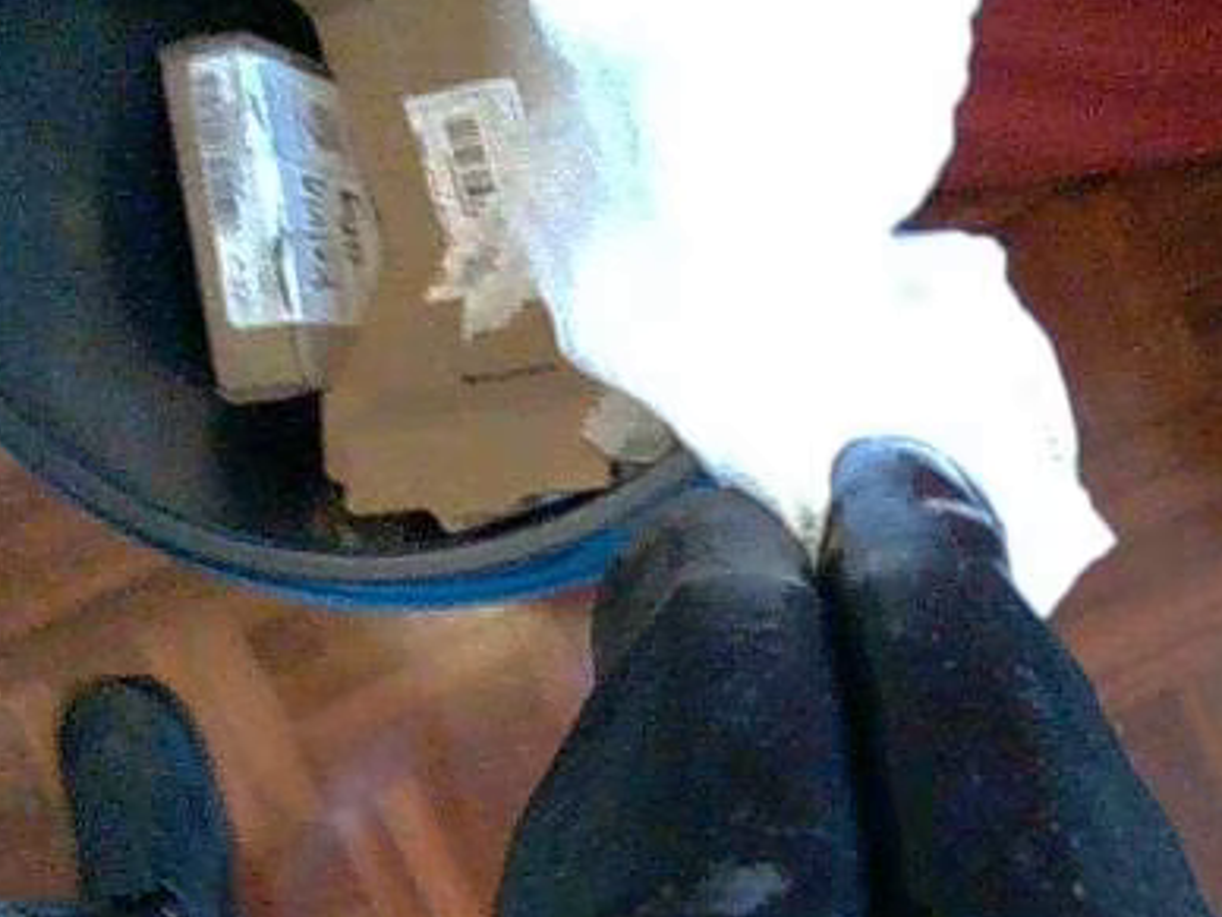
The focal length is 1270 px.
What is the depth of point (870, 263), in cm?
11.2
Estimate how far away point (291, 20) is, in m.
0.490
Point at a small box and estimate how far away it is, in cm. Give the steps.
Position in the image: (275, 174)
Endpoints: (247, 37), (310, 390)
Size in the image = sqrt((310 - 247)^2 + (390 - 37)^2) = 359 px
True size: about 12.8 cm
Depth = focal length * true size / size in the image = 1270 * 12.8 / 359 = 45.3 cm
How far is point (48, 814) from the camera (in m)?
0.623
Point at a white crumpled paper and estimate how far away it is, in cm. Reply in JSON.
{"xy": [754, 215], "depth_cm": 10.6}
